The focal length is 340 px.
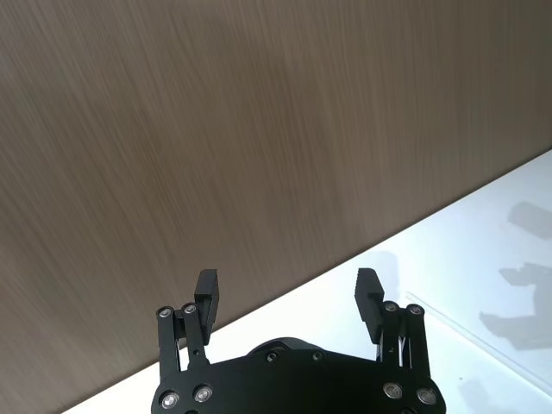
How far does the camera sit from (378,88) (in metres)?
0.453

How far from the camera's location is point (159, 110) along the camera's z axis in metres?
0.347

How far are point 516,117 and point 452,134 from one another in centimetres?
16.0

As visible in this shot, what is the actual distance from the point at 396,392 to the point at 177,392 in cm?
7.4

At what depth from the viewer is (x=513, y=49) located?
538mm

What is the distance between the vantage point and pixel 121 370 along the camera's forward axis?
418mm

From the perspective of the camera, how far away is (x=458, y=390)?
305mm

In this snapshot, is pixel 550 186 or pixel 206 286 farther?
pixel 550 186

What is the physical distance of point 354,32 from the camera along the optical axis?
16.27 inches

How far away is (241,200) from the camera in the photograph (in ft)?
1.366

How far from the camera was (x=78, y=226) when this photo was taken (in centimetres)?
34.8

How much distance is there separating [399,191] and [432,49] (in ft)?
0.674

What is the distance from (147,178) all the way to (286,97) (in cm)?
18.4

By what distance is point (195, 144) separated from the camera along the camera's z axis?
1.223ft

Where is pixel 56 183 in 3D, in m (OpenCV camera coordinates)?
(-0.213, -0.025, 0.328)

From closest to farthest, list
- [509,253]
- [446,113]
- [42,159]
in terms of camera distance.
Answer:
[42,159] → [509,253] → [446,113]

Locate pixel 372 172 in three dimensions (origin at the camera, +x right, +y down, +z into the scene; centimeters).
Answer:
(14.1, -5.2, 49.3)

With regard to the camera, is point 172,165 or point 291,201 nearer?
point 172,165

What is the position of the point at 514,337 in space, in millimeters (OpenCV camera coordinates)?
(241, 130, 338)

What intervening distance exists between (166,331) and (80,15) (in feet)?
0.970

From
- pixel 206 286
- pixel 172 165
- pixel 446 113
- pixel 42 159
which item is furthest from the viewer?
pixel 446 113

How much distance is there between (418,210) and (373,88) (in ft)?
0.739

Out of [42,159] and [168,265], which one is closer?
[42,159]
